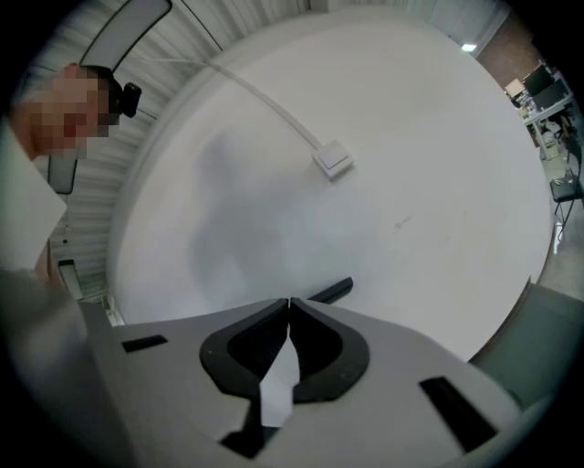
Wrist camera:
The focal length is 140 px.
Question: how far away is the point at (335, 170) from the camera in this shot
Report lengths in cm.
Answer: about 34.7 centimeters

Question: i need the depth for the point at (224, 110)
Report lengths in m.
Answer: about 0.459 meters

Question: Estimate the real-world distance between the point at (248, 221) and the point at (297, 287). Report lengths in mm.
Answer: about 270 millimeters

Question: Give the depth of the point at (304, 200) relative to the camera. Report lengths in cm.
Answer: about 40.9 centimeters

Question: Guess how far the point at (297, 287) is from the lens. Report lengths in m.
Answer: about 0.426 meters

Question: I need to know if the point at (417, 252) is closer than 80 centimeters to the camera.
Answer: yes

